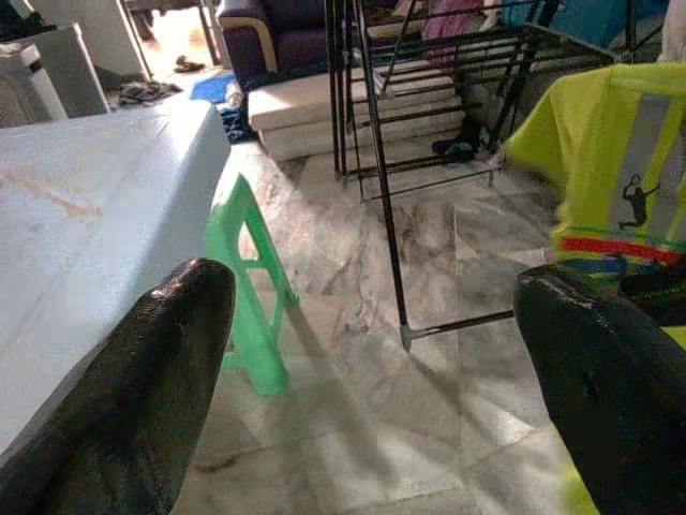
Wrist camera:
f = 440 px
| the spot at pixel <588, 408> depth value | 7.3cm |
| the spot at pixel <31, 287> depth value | 18.0cm |
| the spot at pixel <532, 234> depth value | 114.2cm |
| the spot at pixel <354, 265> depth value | 111.4cm |
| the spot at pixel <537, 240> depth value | 112.2cm |
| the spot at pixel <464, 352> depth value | 88.7cm |
